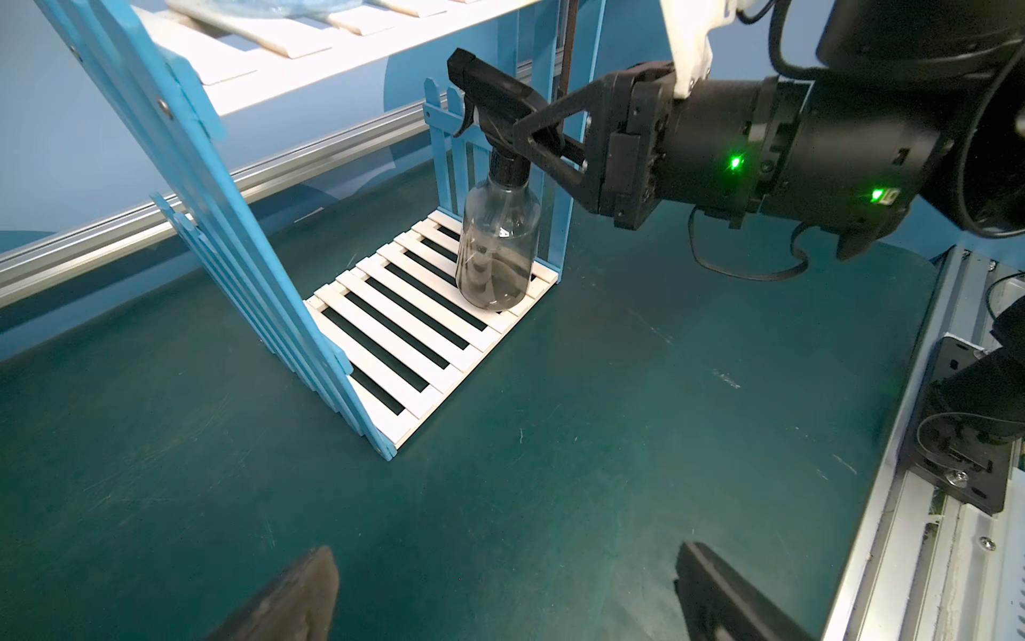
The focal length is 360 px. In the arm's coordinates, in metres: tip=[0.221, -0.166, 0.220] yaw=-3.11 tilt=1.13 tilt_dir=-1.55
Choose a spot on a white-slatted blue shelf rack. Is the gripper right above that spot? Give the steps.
White-slatted blue shelf rack: at (244, 260)
Spot straight below the gripper: (502, 605)
Offset right in the image ≈ -0.125 m
Offset up in the image ≈ 0.116 m
Image right, in the arm's axes = (cos(yaw), sin(yaw)) = (cos(-3.11), sin(-3.11)) = (-1.000, -0.032)
Image up, in the arm's axes = (-sin(yaw), cos(yaw)) = (0.032, -1.000)
Move = offset right × image right + offset up × image up = -0.125 × (-1.000, -0.032) + 0.116 × (0.032, -1.000) = (0.129, -0.112) m
Goal = tip + move = (0.221, -0.166) + (0.129, -0.112) = (0.350, -0.278) m
Distance to move = √(0.129² + (-0.112)²) = 0.171 m
Lined up (within 0.02 m)? 0.171 ≥ 0.02, so no
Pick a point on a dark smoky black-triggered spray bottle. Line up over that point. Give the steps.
Dark smoky black-triggered spray bottle: at (500, 250)
Spot straight below the gripper: (502, 605)
Offset right in the image ≈ -0.003 m
Offset up in the image ≈ 0.245 m
Image right, in the arm's axes = (cos(yaw), sin(yaw)) = (cos(-3.11), sin(-3.11)) = (-1.000, -0.032)
Image up, in the arm's axes = (-sin(yaw), cos(yaw)) = (0.032, -1.000)
Move = offset right × image right + offset up × image up = -0.003 × (-1.000, -0.032) + 0.245 × (0.032, -1.000) = (0.011, -0.245) m
Goal = tip + move = (0.221, -0.166) + (0.011, -0.245) = (0.232, -0.411) m
Distance to move = √(0.011² + (-0.245)²) = 0.245 m
Lined up before moving (within 0.02 m)? 0.245 ≥ 0.02, so no
